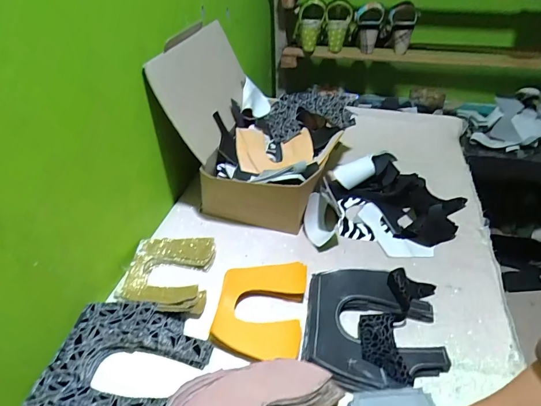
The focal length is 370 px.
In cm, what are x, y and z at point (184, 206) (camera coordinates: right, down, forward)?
(-16.9, 0.6, 72.7)

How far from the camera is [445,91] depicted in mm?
1352

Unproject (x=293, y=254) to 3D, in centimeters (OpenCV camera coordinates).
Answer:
(4.0, 9.1, 64.7)

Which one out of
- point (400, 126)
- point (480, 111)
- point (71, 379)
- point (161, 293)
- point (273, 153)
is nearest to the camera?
point (71, 379)

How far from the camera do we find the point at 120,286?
0.57 meters

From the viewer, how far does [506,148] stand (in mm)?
1085

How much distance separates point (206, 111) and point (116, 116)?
0.16 metres

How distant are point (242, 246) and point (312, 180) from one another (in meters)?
0.17

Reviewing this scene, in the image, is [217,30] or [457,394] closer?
[457,394]

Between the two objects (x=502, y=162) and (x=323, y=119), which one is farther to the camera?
(x=502, y=162)

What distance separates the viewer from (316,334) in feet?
1.65

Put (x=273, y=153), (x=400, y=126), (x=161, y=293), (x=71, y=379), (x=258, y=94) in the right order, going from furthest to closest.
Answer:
(x=400, y=126), (x=258, y=94), (x=273, y=153), (x=161, y=293), (x=71, y=379)

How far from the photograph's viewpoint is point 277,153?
2.523 ft

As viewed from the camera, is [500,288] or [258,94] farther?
[258,94]

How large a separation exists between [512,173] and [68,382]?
1166 mm

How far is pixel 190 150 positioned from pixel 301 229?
0.809 feet

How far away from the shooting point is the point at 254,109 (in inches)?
33.19

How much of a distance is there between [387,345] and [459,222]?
1.045 ft

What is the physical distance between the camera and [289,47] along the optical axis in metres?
1.22

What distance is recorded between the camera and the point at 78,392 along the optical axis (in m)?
0.44

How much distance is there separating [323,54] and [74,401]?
1.13 m

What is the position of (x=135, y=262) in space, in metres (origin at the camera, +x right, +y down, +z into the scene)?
(-0.220, 0.097, 0.599)

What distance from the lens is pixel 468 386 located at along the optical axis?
0.47 metres
